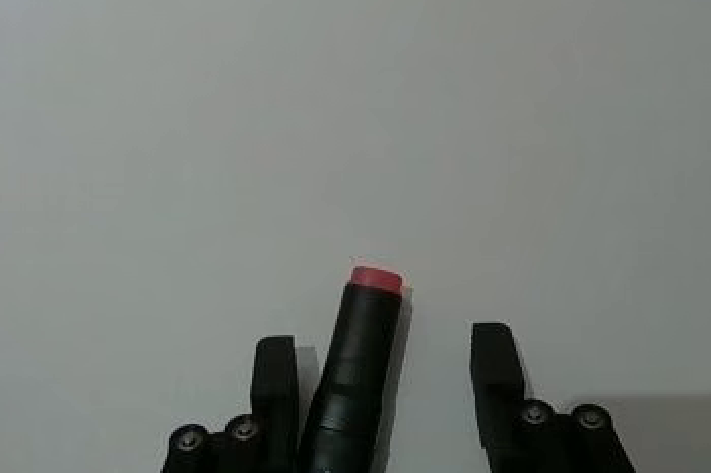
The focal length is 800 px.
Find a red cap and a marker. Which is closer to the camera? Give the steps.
Red cap: at (368, 277), depth ≈ 18.3 cm
Marker: at (336, 449), depth ≈ 16.0 cm
Compare the depths: 16.0 < 18.3
Closer to the camera: marker
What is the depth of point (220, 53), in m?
0.22
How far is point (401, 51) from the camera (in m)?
0.22
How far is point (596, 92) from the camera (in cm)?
20.8
